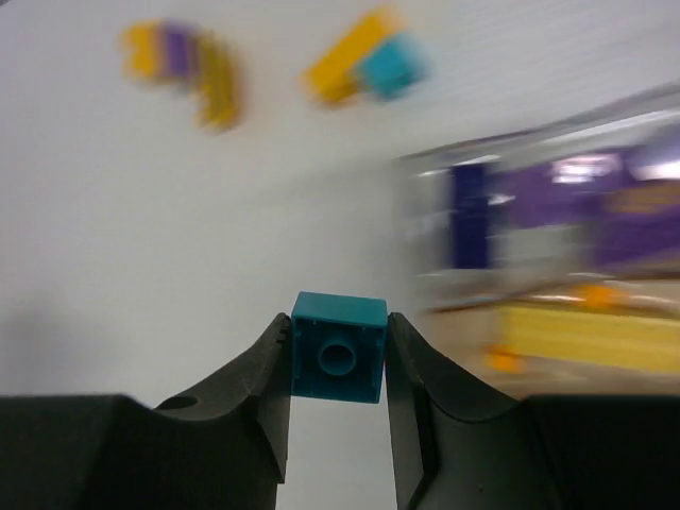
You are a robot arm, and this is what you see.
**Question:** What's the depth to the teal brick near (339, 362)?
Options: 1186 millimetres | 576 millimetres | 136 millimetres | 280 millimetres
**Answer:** 136 millimetres

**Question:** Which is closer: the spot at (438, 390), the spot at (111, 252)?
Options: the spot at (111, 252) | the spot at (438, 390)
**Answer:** the spot at (438, 390)

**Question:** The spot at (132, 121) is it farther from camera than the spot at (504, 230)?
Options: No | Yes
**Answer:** Yes

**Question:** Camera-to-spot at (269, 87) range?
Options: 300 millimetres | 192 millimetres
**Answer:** 300 millimetres

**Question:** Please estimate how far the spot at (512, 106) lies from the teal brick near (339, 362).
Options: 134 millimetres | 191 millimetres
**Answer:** 191 millimetres

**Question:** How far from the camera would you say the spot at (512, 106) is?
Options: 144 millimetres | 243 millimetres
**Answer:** 243 millimetres

